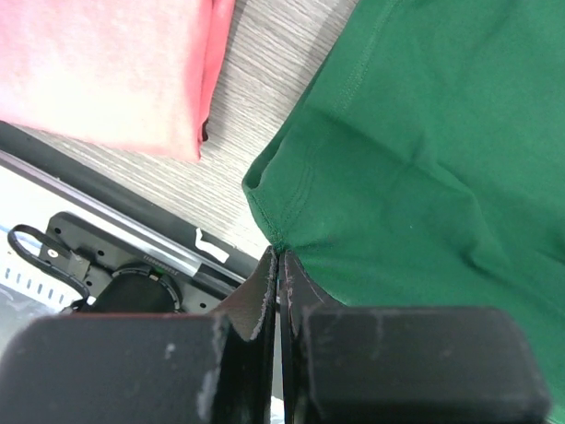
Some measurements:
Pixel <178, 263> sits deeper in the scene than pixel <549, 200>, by 3 inches.
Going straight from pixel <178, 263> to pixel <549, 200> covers 12 inches.
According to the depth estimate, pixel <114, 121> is 9 inches from the camera.
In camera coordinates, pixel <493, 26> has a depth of 8 inches.
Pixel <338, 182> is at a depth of 10 inches.
